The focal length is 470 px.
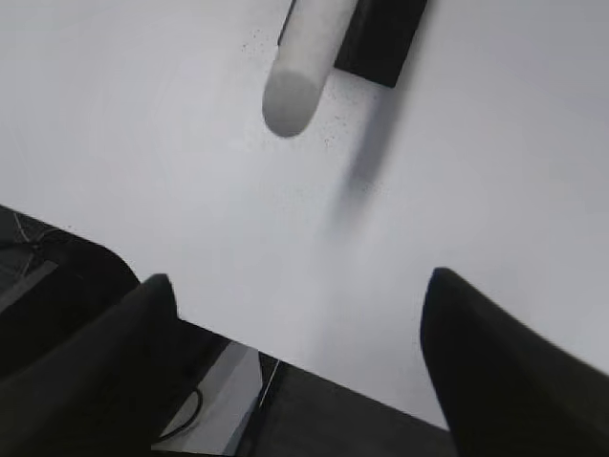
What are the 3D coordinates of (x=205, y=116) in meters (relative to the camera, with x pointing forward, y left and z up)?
(0.298, 0.064, 0.072)

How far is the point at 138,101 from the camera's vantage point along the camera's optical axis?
0.984 ft

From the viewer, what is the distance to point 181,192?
302mm

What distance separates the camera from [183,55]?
0.974 ft

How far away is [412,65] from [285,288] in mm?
162

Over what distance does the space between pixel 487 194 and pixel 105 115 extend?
0.247 metres

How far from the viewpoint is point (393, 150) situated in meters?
0.294

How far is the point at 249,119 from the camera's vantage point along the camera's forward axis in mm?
297

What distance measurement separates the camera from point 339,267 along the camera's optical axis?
0.300 metres

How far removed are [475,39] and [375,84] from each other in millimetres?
67

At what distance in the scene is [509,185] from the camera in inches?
11.50

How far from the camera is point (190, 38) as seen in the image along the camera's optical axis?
29.6 centimetres

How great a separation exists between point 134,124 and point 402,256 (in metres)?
0.191

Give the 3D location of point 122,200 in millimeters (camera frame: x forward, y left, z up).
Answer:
(304, 117, 18)

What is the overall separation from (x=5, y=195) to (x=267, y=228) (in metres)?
0.172

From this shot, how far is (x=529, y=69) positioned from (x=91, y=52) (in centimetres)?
27.5

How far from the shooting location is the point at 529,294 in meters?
0.295

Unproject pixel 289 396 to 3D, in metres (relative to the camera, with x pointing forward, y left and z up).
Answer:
(1.234, 0.039, -0.433)
